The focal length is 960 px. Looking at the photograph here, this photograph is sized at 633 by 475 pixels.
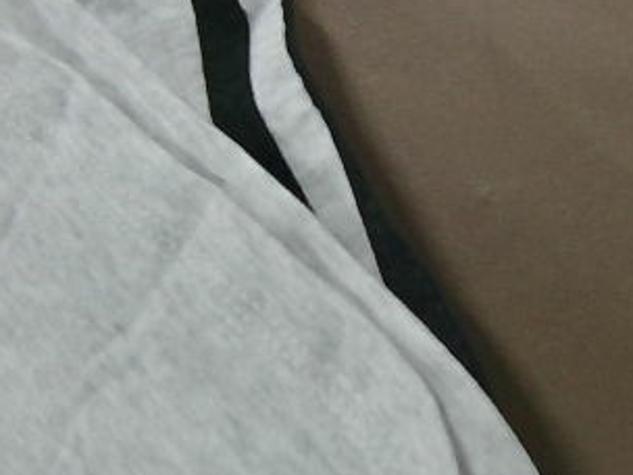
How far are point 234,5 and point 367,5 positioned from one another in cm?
3.1

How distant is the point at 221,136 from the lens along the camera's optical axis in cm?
21.1

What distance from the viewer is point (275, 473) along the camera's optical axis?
0.20m

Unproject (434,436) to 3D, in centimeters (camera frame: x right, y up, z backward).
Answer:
(2.2, -3.7, -18.0)

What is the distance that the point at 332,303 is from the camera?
0.20 metres

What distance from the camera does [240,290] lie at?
20.4cm

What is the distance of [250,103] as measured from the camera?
0.693 feet

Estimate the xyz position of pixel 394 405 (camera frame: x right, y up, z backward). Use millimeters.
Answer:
(15, -32, -186)

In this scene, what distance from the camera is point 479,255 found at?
0.20 meters

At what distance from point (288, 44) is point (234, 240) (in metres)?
0.04

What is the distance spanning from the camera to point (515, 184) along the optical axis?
7.58 inches

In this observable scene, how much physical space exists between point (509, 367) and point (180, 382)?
0.07m

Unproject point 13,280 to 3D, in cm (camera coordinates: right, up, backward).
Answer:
(-6.8, -1.0, -22.8)

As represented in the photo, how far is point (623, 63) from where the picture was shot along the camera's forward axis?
0.18m

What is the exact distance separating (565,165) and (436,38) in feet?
0.12

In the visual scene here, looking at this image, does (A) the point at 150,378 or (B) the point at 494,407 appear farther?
(A) the point at 150,378

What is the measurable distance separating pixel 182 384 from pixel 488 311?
6.7 cm

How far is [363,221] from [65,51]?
3.19 inches

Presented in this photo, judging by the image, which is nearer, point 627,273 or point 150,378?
point 627,273

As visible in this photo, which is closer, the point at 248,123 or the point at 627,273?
the point at 627,273

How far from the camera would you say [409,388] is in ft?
0.60
